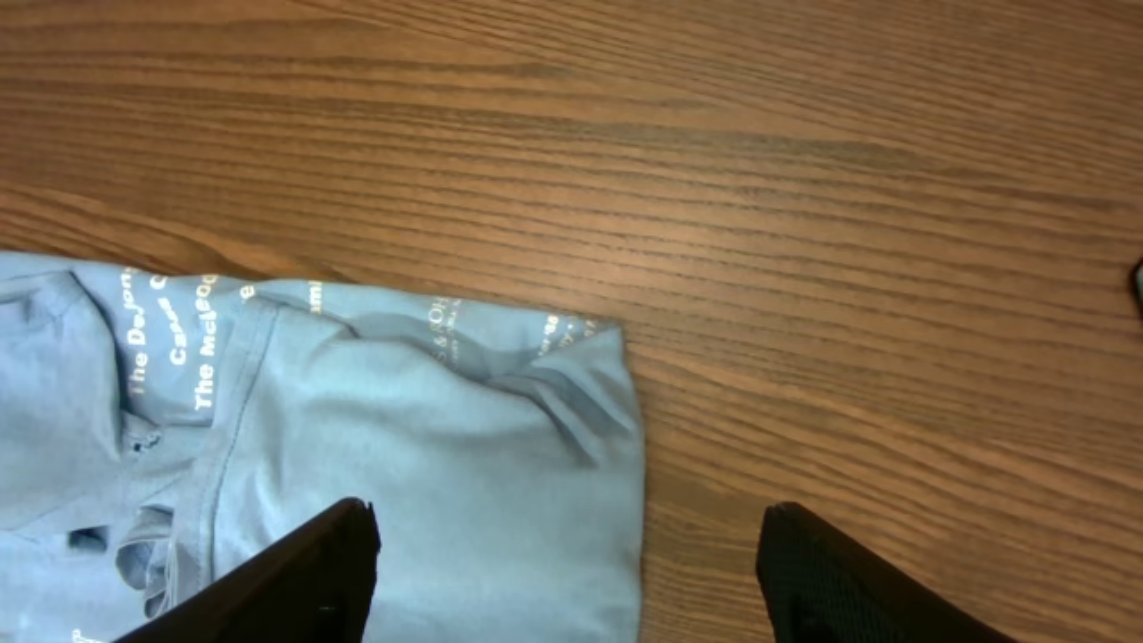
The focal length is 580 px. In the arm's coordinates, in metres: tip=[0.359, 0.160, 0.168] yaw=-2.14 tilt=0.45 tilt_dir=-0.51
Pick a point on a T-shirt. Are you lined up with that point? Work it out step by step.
T-shirt: pixel (220, 402)
Spot straight below the gripper: (577, 406)
Offset right in the picture: about -0.159 m
Offset up in the picture: about -0.001 m
Picture right, in the arm's axes = (cos(yaw), sin(yaw)) = (cos(-2.14), sin(-2.14)) = (-0.539, -0.842)
Picture up, in the arm's axes = (-sin(yaw), cos(yaw)) = (0.842, -0.539)
Move = offset right * picture right + offset up * picture up = -0.159 * (-0.539, -0.842) + (-0.001) * (0.842, -0.539) = (0.085, 0.134) m
Target = tip + move = (0.359, 0.160) + (0.085, 0.134) = (0.444, 0.294) m
Distance to move = sqrt(0.085^2 + 0.134^2) = 0.159 m
Lined up (within 0.02 m)? 0.159 >= 0.02, so no
